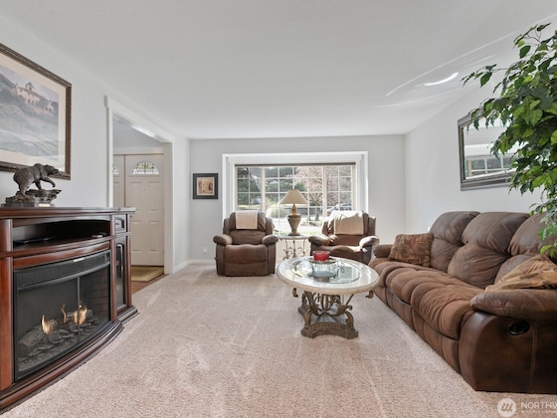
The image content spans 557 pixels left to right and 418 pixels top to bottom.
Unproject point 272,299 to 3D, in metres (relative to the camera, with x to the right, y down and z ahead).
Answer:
(-0.08, 1.05, 3.28)

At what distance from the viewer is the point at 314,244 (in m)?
4.40

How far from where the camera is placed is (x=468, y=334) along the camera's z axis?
5.55ft

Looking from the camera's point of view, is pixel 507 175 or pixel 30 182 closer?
pixel 30 182

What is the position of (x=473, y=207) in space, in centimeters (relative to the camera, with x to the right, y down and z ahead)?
(223, -2, 329)

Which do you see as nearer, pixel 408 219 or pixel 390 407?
pixel 390 407

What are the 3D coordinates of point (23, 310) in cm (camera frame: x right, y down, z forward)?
(-150, 59, 161)

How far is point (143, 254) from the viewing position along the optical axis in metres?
5.14

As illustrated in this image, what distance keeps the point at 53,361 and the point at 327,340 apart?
189cm

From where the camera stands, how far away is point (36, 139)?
82.0 inches

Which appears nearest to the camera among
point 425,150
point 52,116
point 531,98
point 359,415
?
point 531,98

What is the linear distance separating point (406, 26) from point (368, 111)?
1889 mm

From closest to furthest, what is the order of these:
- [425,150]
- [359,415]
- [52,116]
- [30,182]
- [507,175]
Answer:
[359,415]
[30,182]
[52,116]
[507,175]
[425,150]

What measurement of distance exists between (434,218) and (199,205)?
3982mm

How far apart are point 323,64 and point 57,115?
2317mm

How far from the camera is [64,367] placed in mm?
1767

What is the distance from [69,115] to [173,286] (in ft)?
7.73

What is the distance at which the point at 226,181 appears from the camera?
5558 mm

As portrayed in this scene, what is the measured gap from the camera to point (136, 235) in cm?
512

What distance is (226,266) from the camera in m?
4.30

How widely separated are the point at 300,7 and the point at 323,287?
191cm

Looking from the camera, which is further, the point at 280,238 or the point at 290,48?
the point at 280,238

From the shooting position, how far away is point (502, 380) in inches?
64.5
